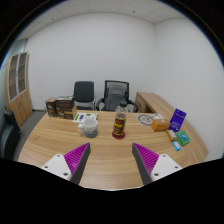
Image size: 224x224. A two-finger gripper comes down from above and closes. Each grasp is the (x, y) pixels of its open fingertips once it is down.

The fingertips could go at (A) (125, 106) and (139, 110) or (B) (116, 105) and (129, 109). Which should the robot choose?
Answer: B

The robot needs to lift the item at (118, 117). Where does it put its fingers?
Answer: [[114, 105], [130, 109]]

